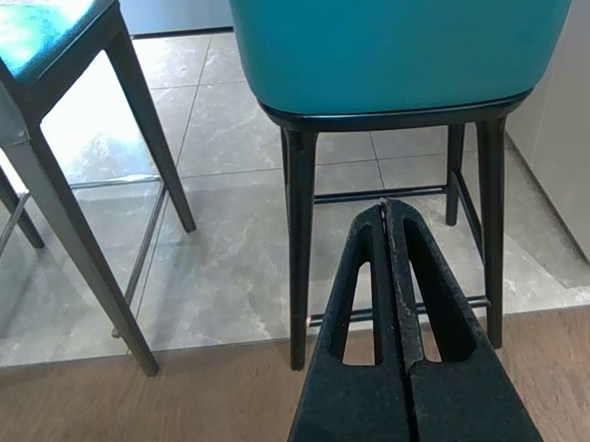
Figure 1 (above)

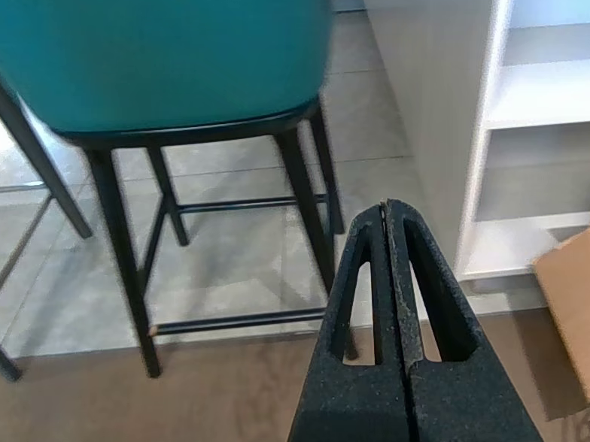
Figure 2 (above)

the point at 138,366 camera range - 997 mm
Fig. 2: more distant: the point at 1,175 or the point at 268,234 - The point at 1,175
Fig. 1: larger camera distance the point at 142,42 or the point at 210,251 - The point at 142,42
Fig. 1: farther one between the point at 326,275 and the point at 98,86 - The point at 98,86
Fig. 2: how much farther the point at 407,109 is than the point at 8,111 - 259 mm
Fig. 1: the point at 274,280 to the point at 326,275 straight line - 119 mm
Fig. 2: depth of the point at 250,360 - 971 mm
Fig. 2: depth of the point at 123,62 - 523 mm
